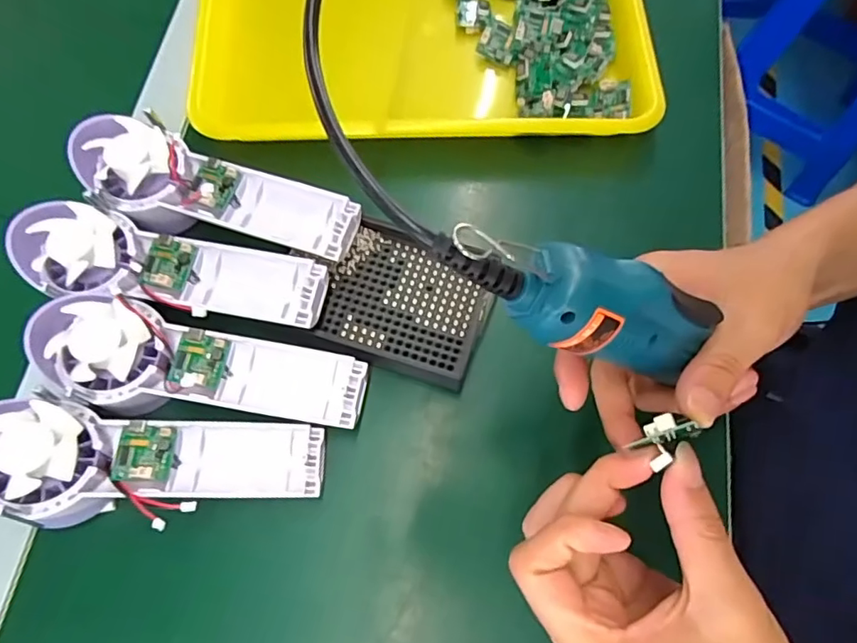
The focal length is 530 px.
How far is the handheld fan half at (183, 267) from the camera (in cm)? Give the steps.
Edges: (4, 241), (329, 285)
Real size ≈ 19.2 cm
Size in pixels = √((329 - 4)² + (285 - 241)²) = 328 px
Distance from the camera = focal length · real size / size in pixels = 530 · 19.2 / 328 = 31.0 cm
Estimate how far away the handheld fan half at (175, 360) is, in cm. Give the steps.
Edges: (24, 332), (360, 419)
Real size ≈ 19.7 cm
Size in pixels = √((360 - 24)² + (419 - 332)²) = 347 px
Distance from the camera = focal length · real size / size in pixels = 530 · 19.7 / 347 = 30.1 cm
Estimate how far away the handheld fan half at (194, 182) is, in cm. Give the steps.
Edges: (67, 141), (347, 252)
Real size ≈ 18.5 cm
Size in pixels = √((347 - 67)² + (252 - 141)²) = 301 px
Distance from the camera = focal length · real size / size in pixels = 530 · 18.5 / 301 = 32.6 cm
